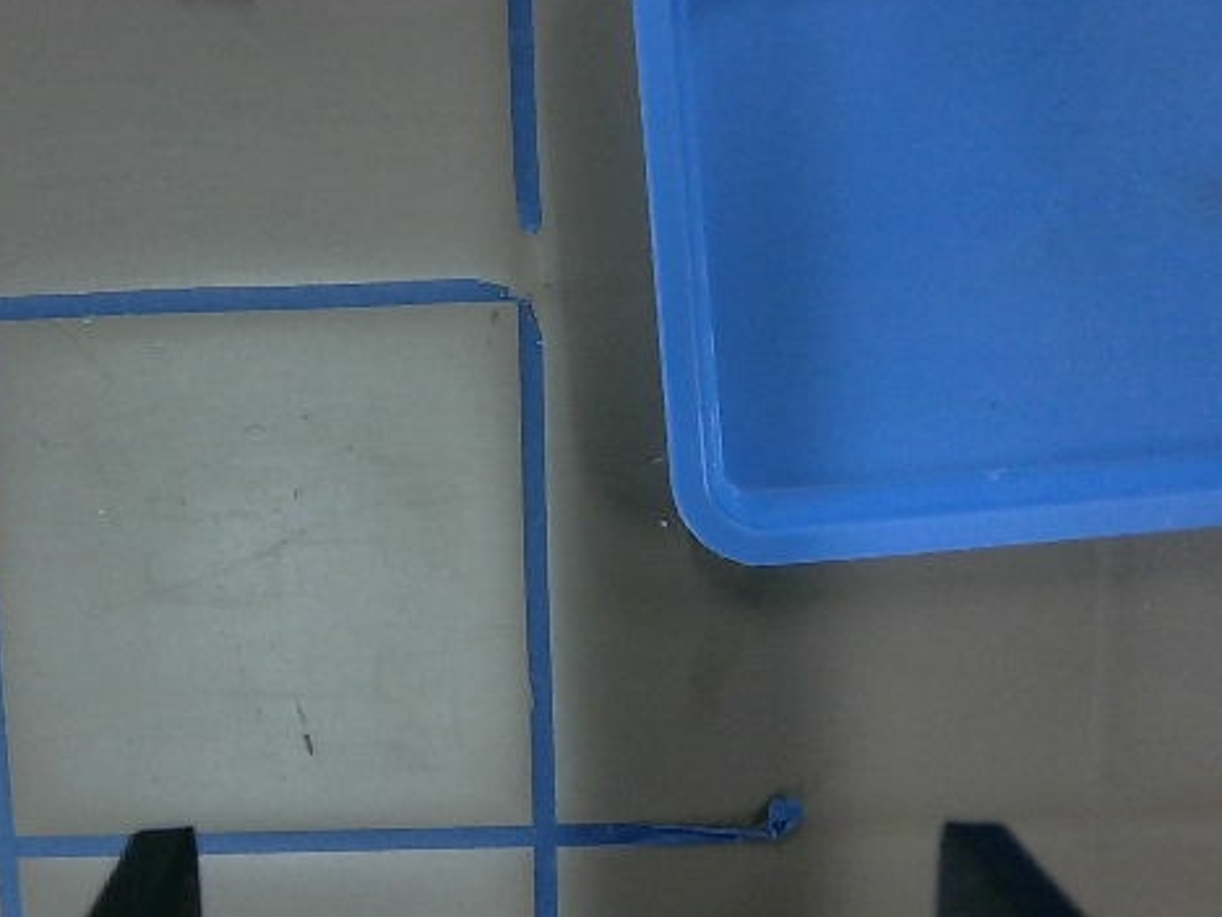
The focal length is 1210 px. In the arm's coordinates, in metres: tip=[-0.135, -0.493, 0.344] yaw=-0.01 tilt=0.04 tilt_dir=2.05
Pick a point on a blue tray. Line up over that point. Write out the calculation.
Blue tray: pixel (975, 100)
Where the gripper would land: (534, 477)
Gap right in the picture ≈ 0.180 m
Gap up in the picture ≈ 0.152 m
Picture right, in the arm's axes = (cos(yaw), sin(yaw)) = (cos(-0.01), sin(-0.01)) = (1.000, -0.010)
Picture up, in the arm's axes = (-sin(yaw), cos(yaw)) = (0.010, 1.000)
Move = gap right · picture right + gap up · picture up = 0.180 · (1.000, -0.010) + 0.152 · (0.010, 1.000) = (0.182, 0.150) m
New position = tip + move = (-0.135, -0.493) + (0.182, 0.150) = (0.047, -0.343) m
Length of the move = √(0.182² + 0.150²) = 0.236 m
Lined up before the move (within 0.02 m)? 0.236 ≥ 0.02, so no
